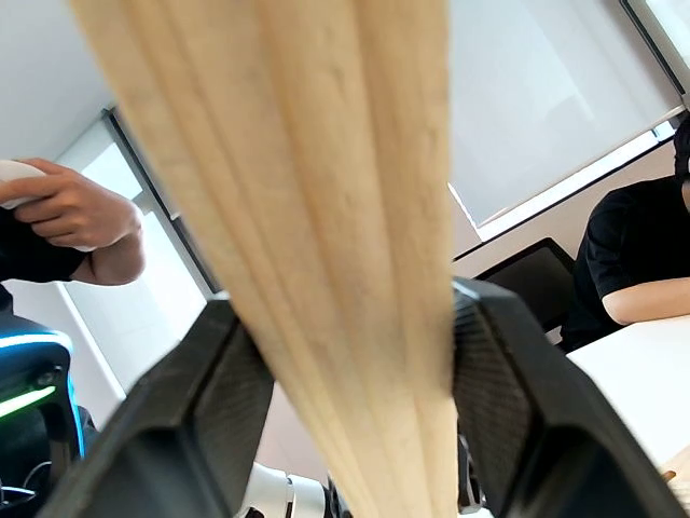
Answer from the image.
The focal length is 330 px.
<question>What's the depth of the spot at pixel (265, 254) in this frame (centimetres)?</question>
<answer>5.7cm, roughly.</answer>
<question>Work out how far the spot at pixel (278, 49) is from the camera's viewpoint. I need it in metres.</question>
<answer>It's about 0.044m away.</answer>
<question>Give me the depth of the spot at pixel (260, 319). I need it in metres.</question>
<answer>Its depth is about 0.065m.</answer>
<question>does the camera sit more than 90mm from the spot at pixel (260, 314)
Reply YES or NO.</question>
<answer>NO.</answer>
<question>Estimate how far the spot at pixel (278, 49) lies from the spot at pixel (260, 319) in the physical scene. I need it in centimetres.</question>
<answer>About 4.6cm apart.</answer>
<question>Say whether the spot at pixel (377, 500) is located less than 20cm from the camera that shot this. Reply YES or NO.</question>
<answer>YES.</answer>
